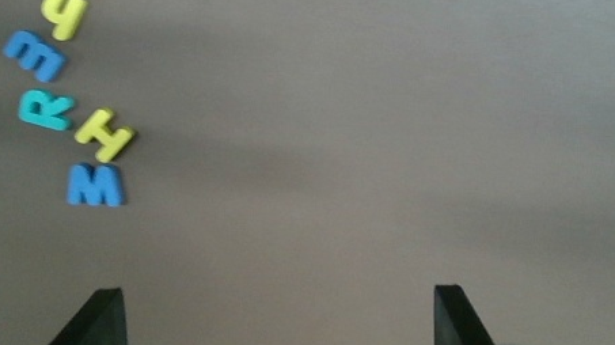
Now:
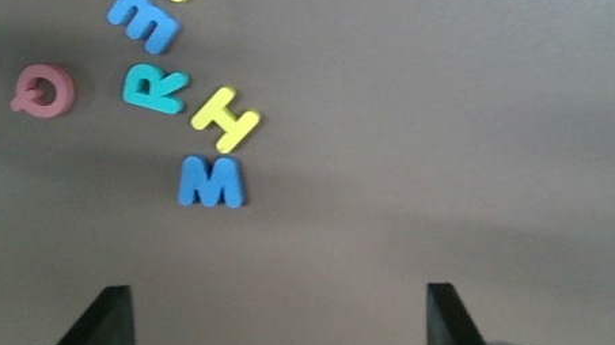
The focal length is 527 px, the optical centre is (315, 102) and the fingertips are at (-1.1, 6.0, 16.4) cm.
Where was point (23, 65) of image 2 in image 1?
out of view
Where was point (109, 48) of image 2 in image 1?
[6, 76]
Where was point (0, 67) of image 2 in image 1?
out of view
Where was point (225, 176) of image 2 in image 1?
[106, 180]
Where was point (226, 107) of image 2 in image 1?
[104, 125]
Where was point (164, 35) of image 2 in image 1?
[51, 67]
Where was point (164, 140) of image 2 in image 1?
[55, 151]
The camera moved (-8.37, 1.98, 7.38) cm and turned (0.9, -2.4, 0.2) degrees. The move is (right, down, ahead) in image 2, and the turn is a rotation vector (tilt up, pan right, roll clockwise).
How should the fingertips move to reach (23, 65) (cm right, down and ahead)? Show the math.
In image 1: out of view, so can't triangulate
Estimated depth ≈ 31.6 cm
Right of the camera ≈ -17.7 cm
Down from the camera ≈ -2.2 cm
From the fingertips = (right, down, depth) - fingertips = (-17.7, -2.2, 31.6) - (-1.1, 6.0, 16.4) = (-16.6, -8.2, 15.2) cm
Would closing now pinch that exact spot? no
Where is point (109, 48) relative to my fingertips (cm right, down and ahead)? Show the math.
In image 1: (6, 76)
Lens distortion: small
Without the rotation = (6, 76) rotated by (-0.9, 2.4, -0.2) degrees = (35, 86)
Shift in x = 35 - 109 = -74 px
Pixels from centre = 35 - 315 = -280 px
Depth = (focal length · move right - pixels from centre · move ahead) / shift = (527 · (-8.37) - (-280) · 7.38) / (-74) = (-4410.99 - (-2066.4)) / (-74) = -2344.59 / (-74) = 31.7 cm
Right of the camera = (x - centre x) · depth / focal length = (109 - 315) · 31.7 / 527 = -12.4 cm
Down from the camera = (y - centre y) · depth / focal length = (48 - 102) · 31.7 / 527 = -3.2 cm
From the fingertips = (right, down, depth) - fingertips = (-12.4, -3.2, 31.7) - (-1.1, 6.0, 16.4) = (-11.3, -9.2, 15.3) cm
Would closing now pinch that exact spot? no
